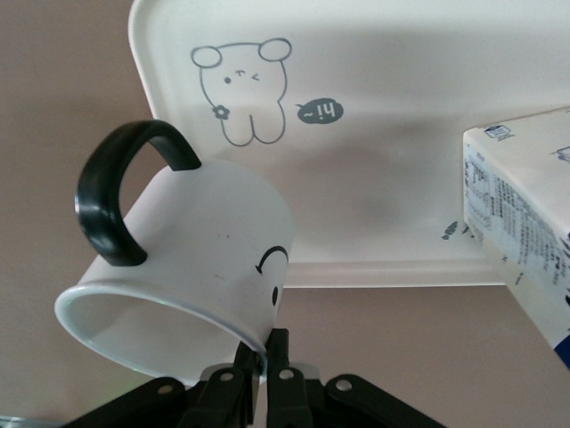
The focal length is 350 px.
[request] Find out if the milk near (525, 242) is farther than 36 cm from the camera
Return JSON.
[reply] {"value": false}
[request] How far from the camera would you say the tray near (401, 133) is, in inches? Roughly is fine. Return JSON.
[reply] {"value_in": 9}
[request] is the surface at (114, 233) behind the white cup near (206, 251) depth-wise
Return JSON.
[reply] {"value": false}
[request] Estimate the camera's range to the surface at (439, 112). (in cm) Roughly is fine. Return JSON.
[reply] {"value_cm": 21}
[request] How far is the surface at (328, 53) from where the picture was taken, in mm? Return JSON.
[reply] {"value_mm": 195}
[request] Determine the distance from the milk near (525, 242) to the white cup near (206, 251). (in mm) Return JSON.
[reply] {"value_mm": 152}
